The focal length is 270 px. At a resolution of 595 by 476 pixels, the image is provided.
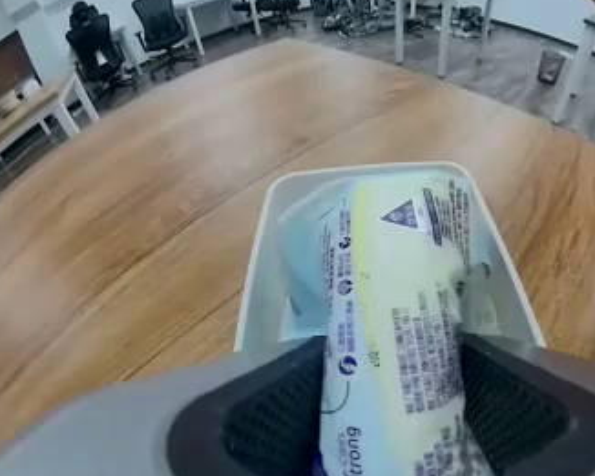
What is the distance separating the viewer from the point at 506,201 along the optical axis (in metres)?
0.19

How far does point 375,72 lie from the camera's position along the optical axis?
39.9cm

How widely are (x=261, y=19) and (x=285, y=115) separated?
4906 mm

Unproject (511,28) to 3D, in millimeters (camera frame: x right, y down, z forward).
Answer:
(3301, -3544, 2838)

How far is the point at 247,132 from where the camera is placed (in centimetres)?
35.6

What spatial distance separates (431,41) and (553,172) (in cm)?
369.3

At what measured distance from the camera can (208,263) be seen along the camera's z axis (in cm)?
23.8

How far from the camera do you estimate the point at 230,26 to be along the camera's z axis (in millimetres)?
4152

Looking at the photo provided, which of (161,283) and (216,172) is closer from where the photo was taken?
(161,283)

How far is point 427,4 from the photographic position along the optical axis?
3.52m

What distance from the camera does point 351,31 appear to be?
310.6cm

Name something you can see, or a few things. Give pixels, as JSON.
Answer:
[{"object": "container", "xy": [256, 270]}, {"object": "packet", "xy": [393, 307]}]

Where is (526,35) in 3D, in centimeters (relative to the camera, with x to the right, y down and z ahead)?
(333.3, -320.9, 259.0)

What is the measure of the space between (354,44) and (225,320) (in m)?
3.60

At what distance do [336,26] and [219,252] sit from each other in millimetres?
4366

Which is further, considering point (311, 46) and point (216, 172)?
point (311, 46)

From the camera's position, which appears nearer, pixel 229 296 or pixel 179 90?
pixel 229 296

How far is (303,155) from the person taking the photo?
0.30 metres
